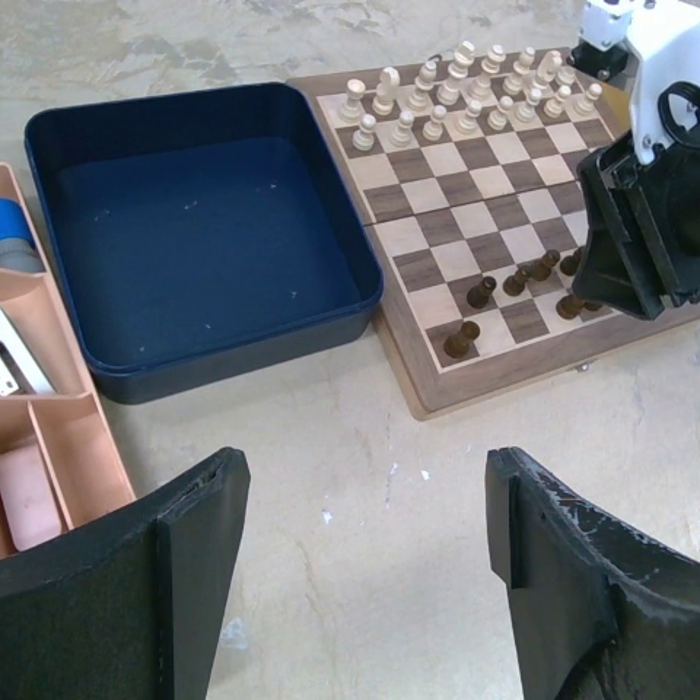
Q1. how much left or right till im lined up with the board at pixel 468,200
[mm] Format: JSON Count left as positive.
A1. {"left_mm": -56}

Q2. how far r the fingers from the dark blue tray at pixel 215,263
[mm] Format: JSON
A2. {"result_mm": 329}

